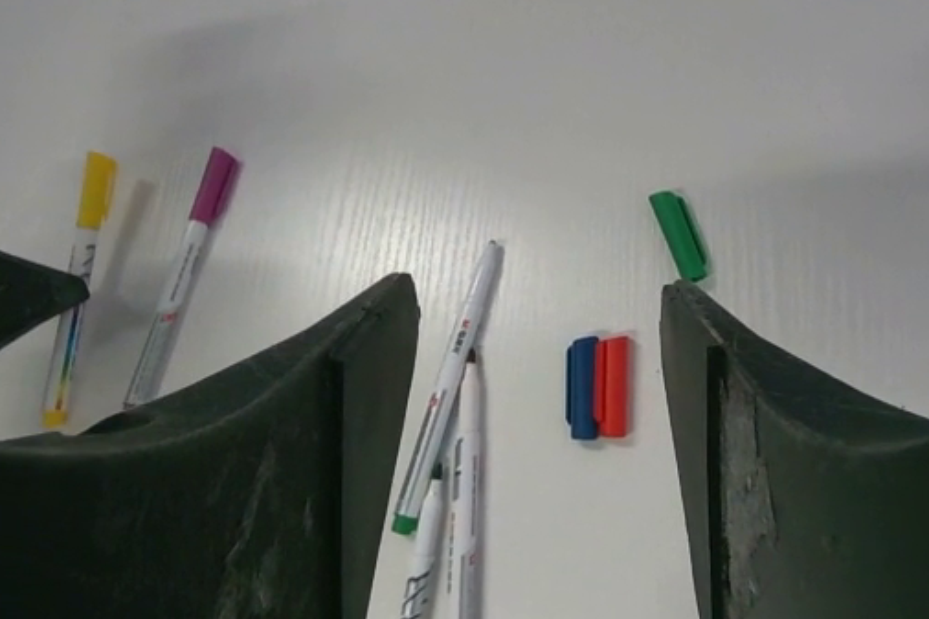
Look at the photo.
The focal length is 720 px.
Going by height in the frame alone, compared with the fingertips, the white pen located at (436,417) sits lower.
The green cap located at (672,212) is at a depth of 31.3 cm.
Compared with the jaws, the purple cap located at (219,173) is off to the left.
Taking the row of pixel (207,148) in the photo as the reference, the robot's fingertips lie below it.
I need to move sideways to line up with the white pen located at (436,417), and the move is 5.4 cm to the left.
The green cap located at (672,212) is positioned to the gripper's right.
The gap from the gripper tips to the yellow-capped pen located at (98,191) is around 34.4 cm.
